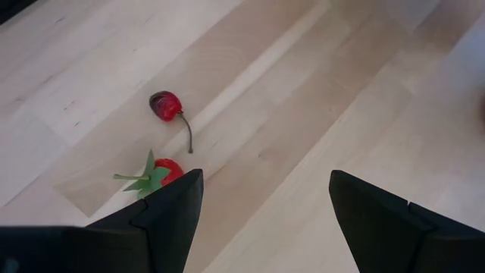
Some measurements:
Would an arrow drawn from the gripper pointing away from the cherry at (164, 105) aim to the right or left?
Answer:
Right
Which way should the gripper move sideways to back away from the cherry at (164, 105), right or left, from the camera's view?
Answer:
Right
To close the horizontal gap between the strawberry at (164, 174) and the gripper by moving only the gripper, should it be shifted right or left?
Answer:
Left
